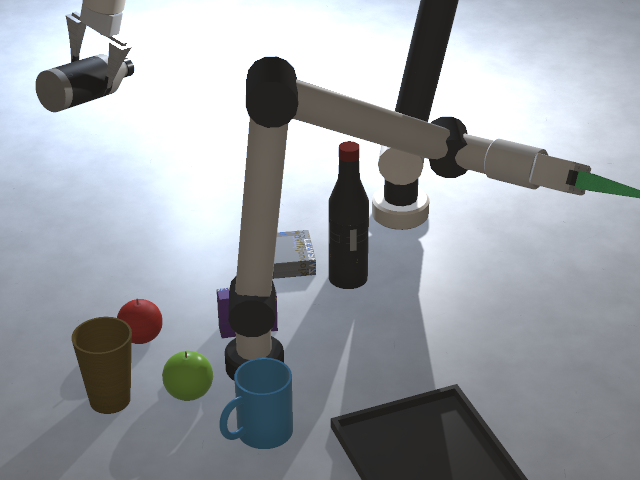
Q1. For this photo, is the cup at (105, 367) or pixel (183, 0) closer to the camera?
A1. cup at (105, 367)

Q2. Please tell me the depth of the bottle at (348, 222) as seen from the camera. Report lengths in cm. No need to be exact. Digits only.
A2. 186

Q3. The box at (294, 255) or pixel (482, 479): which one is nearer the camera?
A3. pixel (482, 479)

